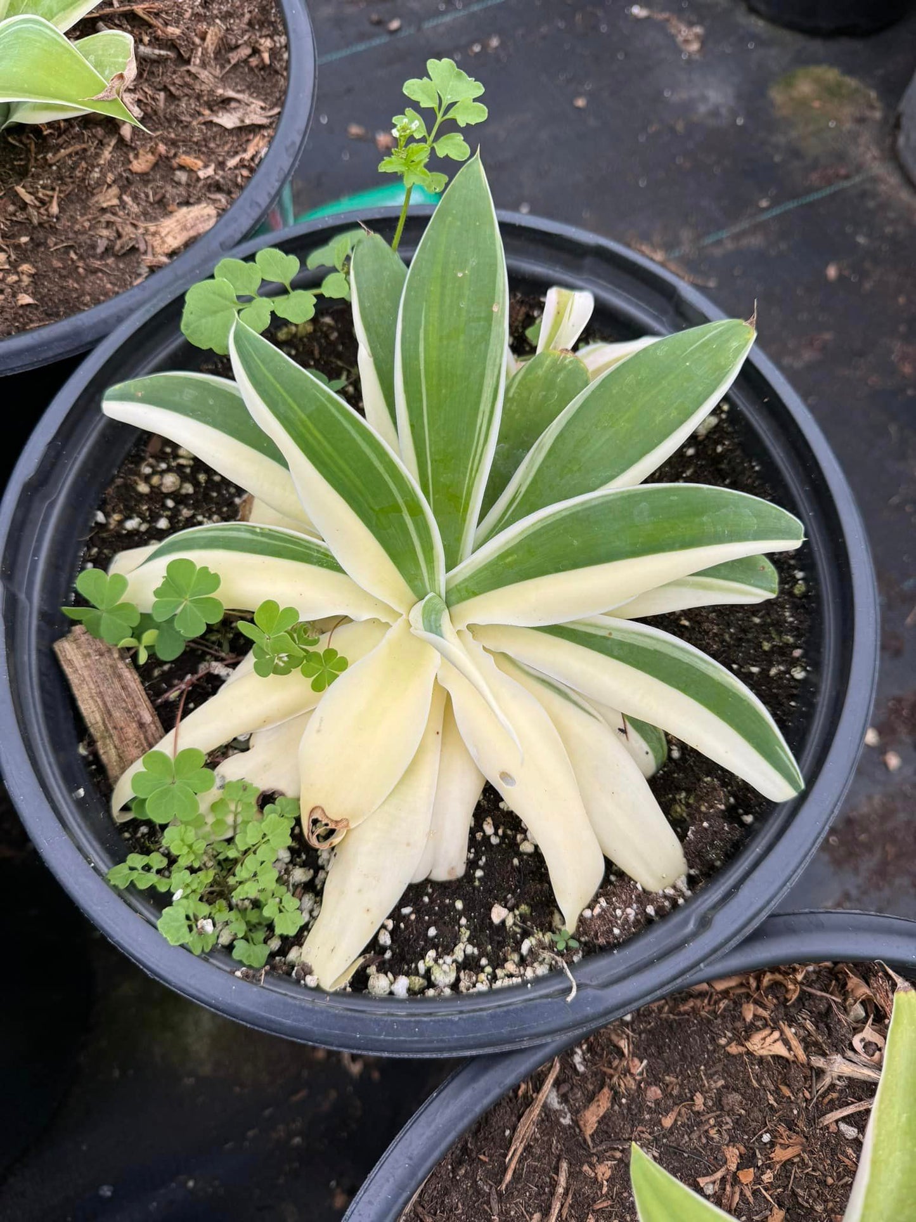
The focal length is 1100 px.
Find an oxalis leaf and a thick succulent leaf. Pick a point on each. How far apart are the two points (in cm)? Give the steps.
Oxalis leaf: at (172, 785), depth ~ 33.1 cm
Thick succulent leaf: at (453, 354), depth ~ 33.3 cm
Offset in the image plane ~ 15.5 cm
Depth offset = 33.3 - 33.1 = 0.2 cm
Straight-line distance = sqrt(offset in the image plane**2 + depth offset**2) = sqrt(15.5**2 + 0.2**2) = 15.5 cm
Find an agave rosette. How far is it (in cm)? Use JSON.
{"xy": [470, 579], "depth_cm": 33.8}
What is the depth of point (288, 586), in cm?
34.7
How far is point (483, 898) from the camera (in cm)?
36.9
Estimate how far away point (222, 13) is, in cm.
48.4
